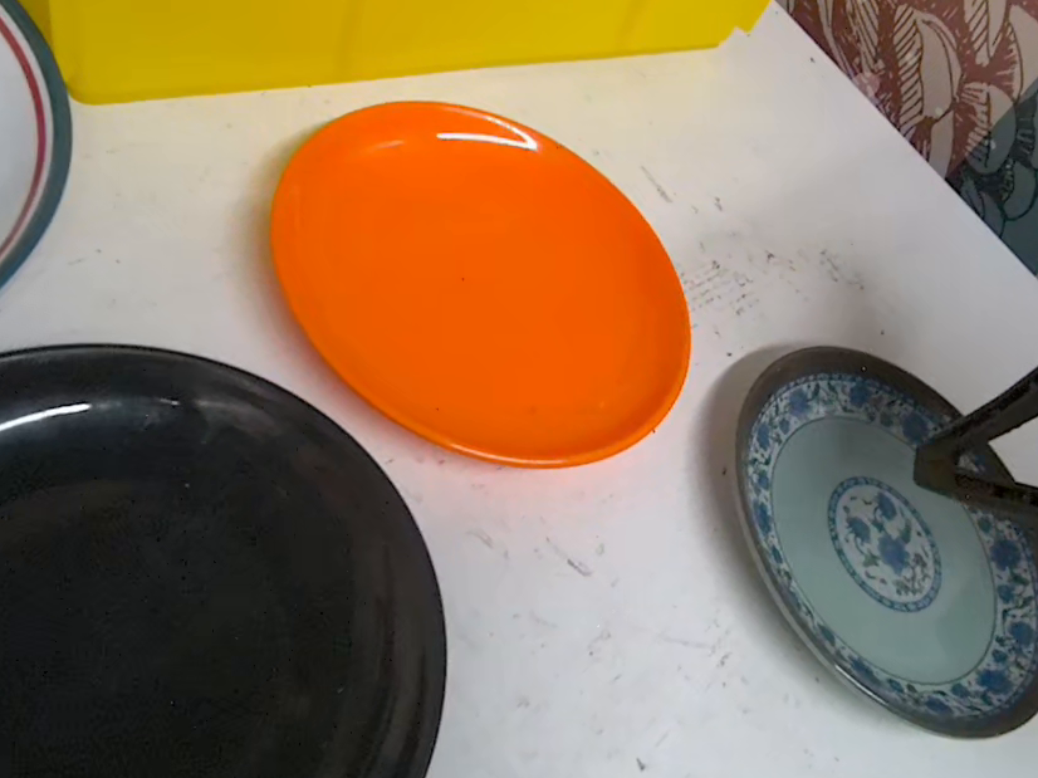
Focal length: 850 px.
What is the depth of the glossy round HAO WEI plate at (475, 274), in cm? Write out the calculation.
True span ≈ 15.1 cm
Edges: (287, 168), (674, 401)
Apparent span = √((674 - 287)² + (401 - 168)²) = 452 px
Distance from the camera = focal length · true span / apparent span = 850 · 15.1 / 452 = 28.4 cm
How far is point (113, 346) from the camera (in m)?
0.219
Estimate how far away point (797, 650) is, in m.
0.292
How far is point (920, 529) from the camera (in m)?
0.345
